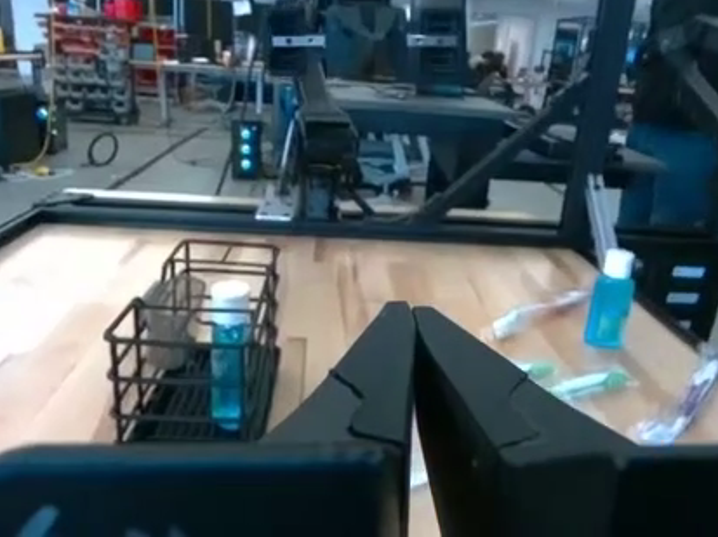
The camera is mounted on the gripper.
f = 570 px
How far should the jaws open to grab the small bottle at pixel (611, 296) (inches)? Best guess: 1.5 inches.
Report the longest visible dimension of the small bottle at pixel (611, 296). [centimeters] It measures roughly 9.7 centimeters.
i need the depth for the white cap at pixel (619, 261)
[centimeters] Somewhere near 52.5 centimeters.
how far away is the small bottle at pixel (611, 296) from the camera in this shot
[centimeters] Roughly 52.5 centimeters.
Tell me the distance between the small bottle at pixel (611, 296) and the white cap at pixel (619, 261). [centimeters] approx 3.4 centimeters
